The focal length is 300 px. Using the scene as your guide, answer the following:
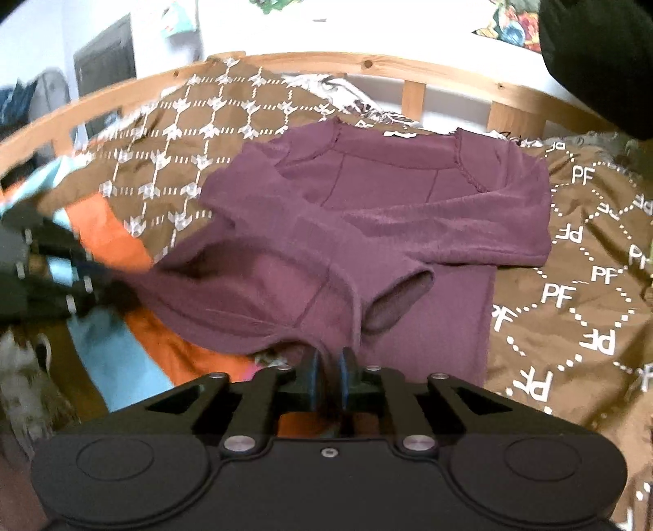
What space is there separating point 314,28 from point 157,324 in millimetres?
753

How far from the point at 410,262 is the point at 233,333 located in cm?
14.9

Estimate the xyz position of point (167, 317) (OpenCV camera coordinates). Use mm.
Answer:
(-130, 28, 218)

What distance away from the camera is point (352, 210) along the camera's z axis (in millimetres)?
361

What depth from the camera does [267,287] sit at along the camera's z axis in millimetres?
227

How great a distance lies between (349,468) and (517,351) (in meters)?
0.217

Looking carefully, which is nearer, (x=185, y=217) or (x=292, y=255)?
(x=292, y=255)

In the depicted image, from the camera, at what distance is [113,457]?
41 mm

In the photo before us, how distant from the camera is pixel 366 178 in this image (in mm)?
395

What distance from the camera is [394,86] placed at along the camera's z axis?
21.88 inches

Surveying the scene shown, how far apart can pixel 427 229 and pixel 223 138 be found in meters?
0.388

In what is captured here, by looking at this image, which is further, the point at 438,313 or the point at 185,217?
the point at 185,217

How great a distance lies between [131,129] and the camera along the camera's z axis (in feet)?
1.375

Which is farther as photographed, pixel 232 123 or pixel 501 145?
pixel 232 123

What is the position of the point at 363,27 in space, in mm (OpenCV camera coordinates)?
(76, -591, 522)

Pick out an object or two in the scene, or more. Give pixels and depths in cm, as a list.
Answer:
- bed [591, 286]: 21.9 cm

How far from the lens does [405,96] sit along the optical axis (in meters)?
0.546

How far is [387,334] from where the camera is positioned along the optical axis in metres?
0.224
